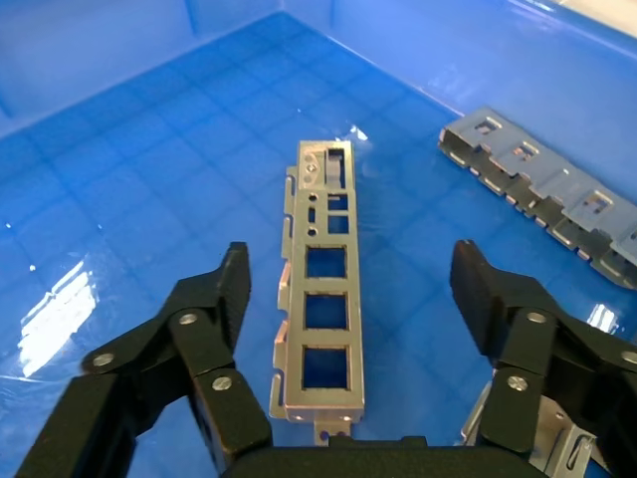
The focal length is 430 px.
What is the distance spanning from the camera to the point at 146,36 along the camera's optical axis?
0.260 m

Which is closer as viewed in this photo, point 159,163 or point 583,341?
point 583,341

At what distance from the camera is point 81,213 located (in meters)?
0.210

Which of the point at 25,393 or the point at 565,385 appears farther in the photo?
the point at 25,393

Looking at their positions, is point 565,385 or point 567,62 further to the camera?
point 567,62

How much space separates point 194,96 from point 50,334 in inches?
5.99

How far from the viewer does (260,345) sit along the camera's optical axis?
0.172 m

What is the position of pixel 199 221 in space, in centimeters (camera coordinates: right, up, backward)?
(-5.6, 0.8, -20.6)

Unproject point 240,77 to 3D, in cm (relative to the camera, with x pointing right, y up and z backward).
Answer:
(-4.8, 10.0, -26.8)

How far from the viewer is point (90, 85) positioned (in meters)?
0.254

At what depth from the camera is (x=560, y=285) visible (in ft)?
0.607

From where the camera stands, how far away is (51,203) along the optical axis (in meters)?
0.213

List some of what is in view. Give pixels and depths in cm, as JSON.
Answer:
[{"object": "tabbed grey plate", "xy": [558, 199], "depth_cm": 19.5}]

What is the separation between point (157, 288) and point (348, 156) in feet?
0.343

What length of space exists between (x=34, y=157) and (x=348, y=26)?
0.653ft

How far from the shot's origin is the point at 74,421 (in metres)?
0.083

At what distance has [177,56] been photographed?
279 millimetres

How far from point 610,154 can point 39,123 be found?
299 mm
